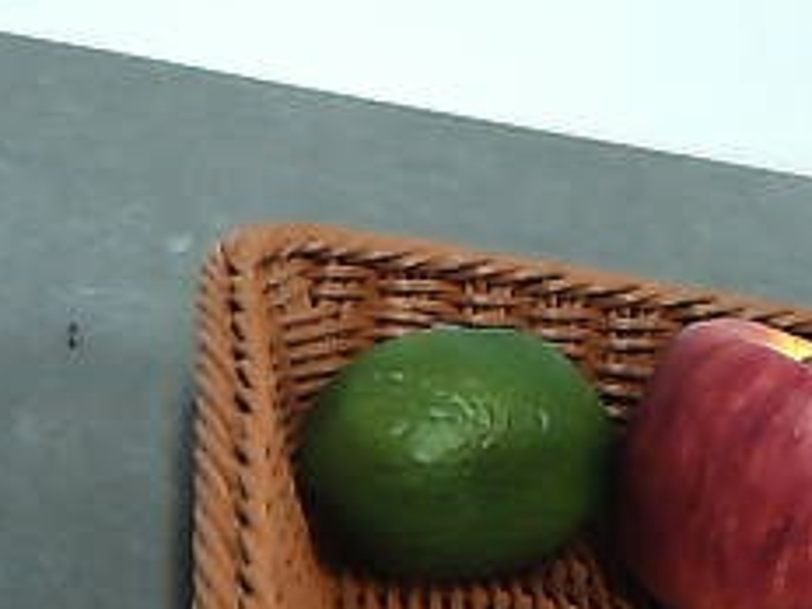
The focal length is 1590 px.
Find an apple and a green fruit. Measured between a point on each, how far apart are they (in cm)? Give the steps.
Apple: pixel (778, 456), depth: about 34.0 cm
Green fruit: pixel (453, 446), depth: about 34.3 cm
Offset in the image plane: about 6.9 cm
Depth offset = 34.3 - 34.0 = 0.3 cm
Straight-line distance = sqrt(offset in the image plane^2 + depth offset^2) = sqrt(6.9^2 + 0.3^2) = 6.9 cm
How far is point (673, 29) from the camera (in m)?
0.721
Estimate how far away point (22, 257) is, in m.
0.513
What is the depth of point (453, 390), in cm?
34.7
